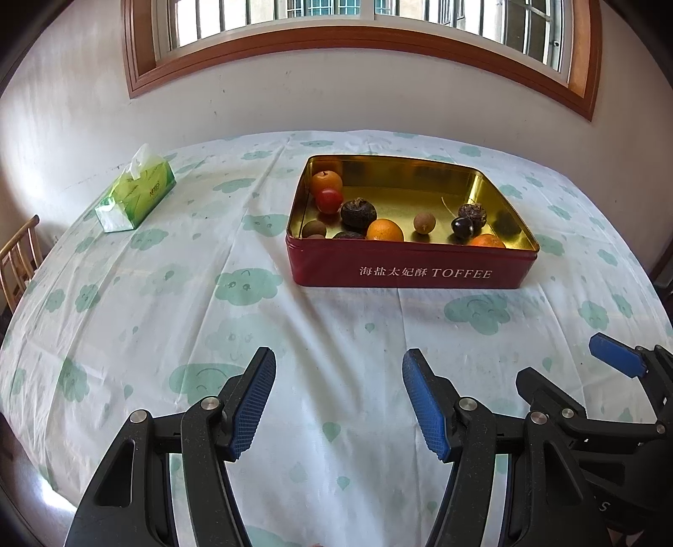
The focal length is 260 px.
**Question:** Quick one: depth of the spot at pixel (548, 207)?
Options: 26.8 inches | 13.6 inches
**Answer:** 13.6 inches

**Question:** i need the depth for the spot at pixel (268, 375)
Options: 2.8 inches | 1.9 inches | 4.1 inches | 6.1 inches
**Answer:** 4.1 inches

**Question:** What's the 3D distance the spot at pixel (548, 207) to the spot at pixel (296, 133)?
Options: 33.2 inches | 13.7 inches | 21.4 inches | 51.6 inches
**Answer:** 21.4 inches

**Question:** Now determine: the spot at pixel (296, 133) or the spot at pixel (193, 393), which is farther from the camera?
Options: the spot at pixel (193, 393) | the spot at pixel (296, 133)
**Answer:** the spot at pixel (296, 133)

